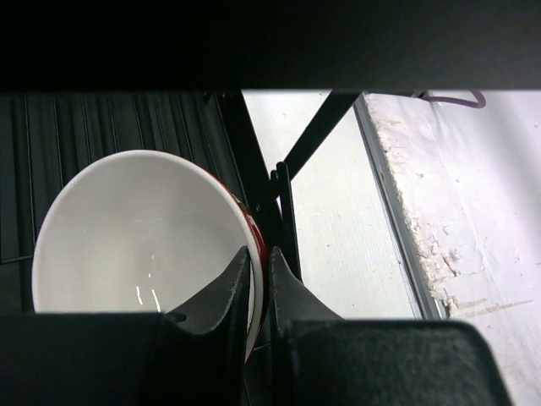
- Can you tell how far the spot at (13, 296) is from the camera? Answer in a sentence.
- Relative to the camera, the spot at (13, 296) sits at a depth of 0.209 meters.
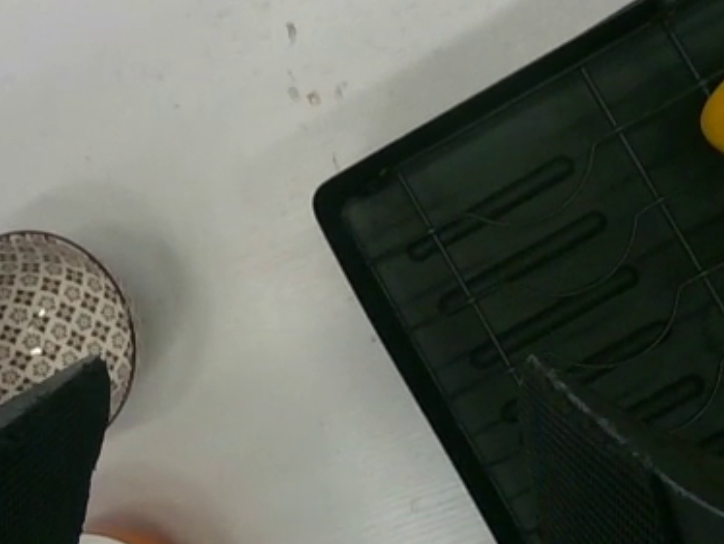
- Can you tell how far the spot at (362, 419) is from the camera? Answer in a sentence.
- Relative to the camera, the spot at (362, 419) sits at a depth of 0.408 meters.
